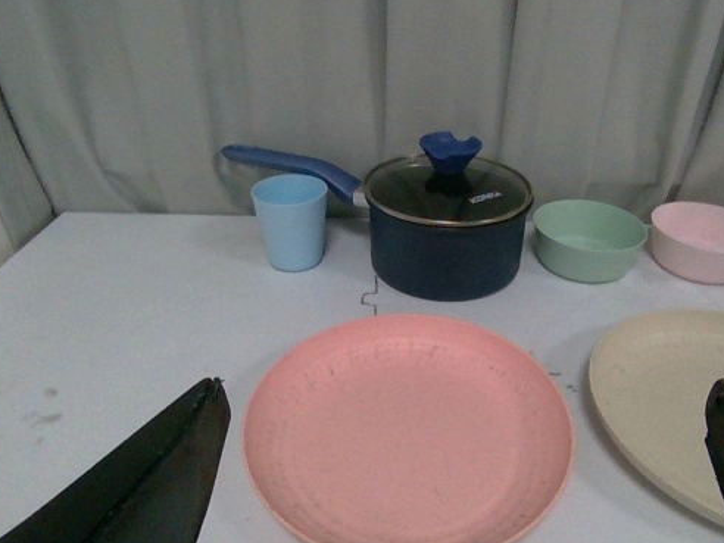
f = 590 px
**If I drew a straight line from the pink plate near (409, 433) to the beige plate near (674, 392), how long would it be (centimetres)? Round it.**
21

**Identify whichever of the spot at pixel (459, 30) and the pink plate near (409, 433) lies farther from the camera.**
spot at pixel (459, 30)

**does the beige plate near (674, 392) exceed 60 centimetres in distance from the camera**
No.

**Please report the distance between the lens and the spot at pixel (593, 203). (Unit: centimetres) Round it.**
65

